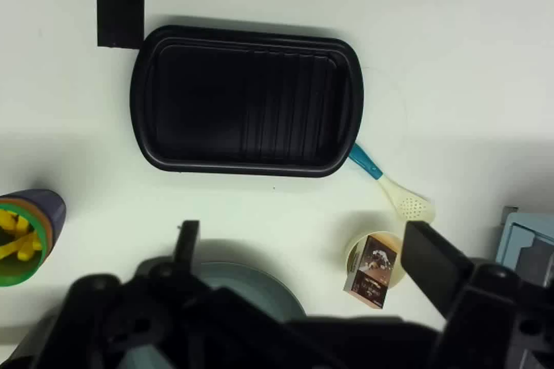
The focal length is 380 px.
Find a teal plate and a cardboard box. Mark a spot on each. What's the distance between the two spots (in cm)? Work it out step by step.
Teal plate: at (258, 287), depth ≈ 48.5 cm
Cardboard box: at (370, 270), depth ≈ 46.5 cm
Offset across the image ≈ 13.9 cm
Depth offset = 48.5 - 46.5 = 2.0 cm
Total distance = √(offset across the image² + depth offset²) = √(13.9² + 2.0²) = 14.0 cm
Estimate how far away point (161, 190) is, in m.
0.459
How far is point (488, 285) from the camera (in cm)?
10.7
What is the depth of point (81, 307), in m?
0.098
